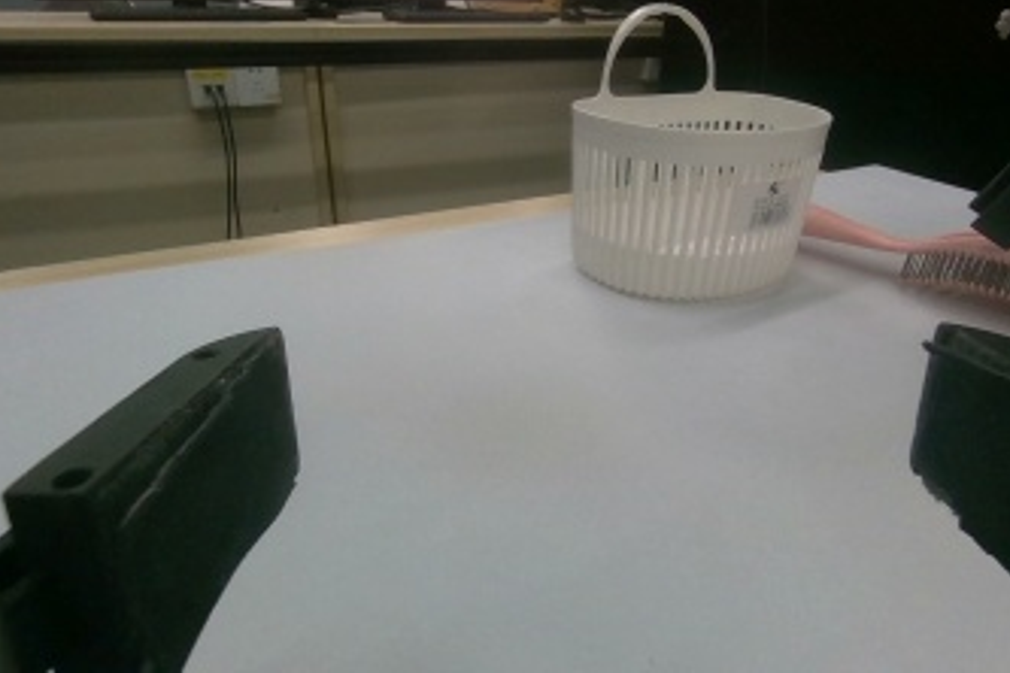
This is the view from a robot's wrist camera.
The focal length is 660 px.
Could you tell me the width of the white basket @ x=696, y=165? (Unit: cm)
Probably around 14.1 centimetres.
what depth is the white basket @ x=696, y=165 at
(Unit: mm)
It's about 340 millimetres away.
